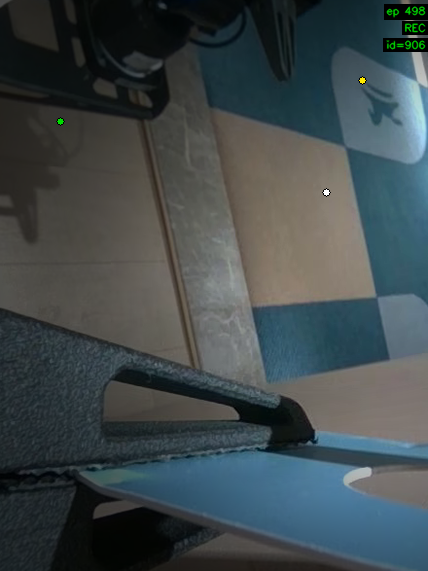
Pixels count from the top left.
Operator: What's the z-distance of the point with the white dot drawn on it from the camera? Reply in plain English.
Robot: Roughly 218 centimeters from the viewpoint.
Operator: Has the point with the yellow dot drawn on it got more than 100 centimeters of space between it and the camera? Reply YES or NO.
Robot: YES
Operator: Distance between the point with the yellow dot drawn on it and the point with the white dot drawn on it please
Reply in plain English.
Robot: About 71 centimeters, straight-line.
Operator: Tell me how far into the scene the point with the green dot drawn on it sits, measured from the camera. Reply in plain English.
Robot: The camera is 141 centimeters from the point with the green dot drawn on it.
